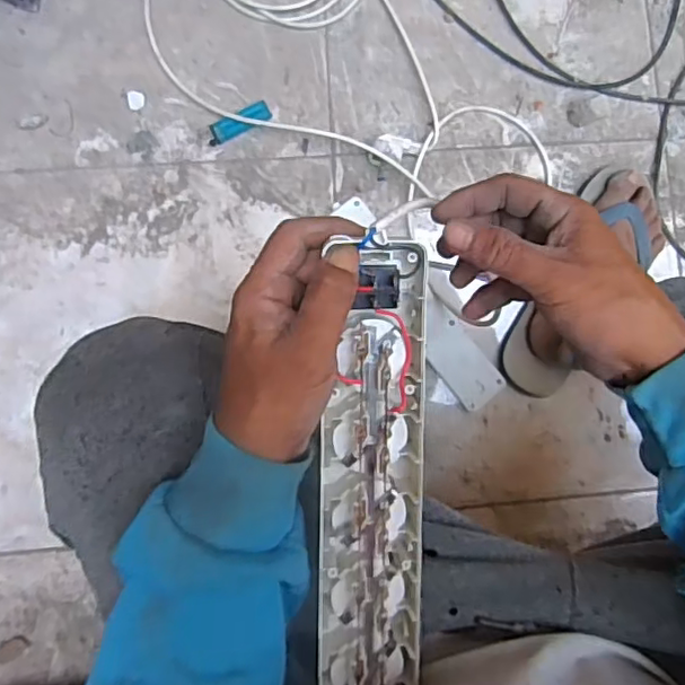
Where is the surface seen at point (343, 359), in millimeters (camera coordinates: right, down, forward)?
(3, 4, 353)

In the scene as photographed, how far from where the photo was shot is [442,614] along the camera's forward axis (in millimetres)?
417

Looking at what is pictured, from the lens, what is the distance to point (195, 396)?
0.378 meters

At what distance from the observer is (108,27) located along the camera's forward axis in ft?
2.372

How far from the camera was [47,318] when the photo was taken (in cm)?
74.9

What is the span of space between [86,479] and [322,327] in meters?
0.154

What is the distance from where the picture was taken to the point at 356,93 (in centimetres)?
71.5

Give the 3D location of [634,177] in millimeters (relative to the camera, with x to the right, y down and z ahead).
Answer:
(337, -191, 684)

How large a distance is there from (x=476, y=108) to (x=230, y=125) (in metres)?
0.285

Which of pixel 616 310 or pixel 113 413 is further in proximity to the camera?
pixel 113 413

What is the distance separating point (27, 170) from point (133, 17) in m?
0.210

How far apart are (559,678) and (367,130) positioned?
0.548 metres

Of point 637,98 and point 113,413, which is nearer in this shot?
point 113,413

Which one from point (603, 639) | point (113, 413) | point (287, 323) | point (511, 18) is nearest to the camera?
point (287, 323)

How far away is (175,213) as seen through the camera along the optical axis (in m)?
0.735

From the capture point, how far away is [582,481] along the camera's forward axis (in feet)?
2.406

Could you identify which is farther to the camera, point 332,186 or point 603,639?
point 332,186

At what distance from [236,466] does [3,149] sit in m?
0.587

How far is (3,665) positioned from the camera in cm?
77.4

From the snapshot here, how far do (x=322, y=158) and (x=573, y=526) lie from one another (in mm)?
494

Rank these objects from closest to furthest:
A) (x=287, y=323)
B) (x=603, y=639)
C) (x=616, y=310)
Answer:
(x=616, y=310)
(x=287, y=323)
(x=603, y=639)

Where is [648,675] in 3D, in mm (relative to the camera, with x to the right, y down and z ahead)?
(188, 193, 420)

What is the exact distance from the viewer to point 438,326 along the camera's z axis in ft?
2.323
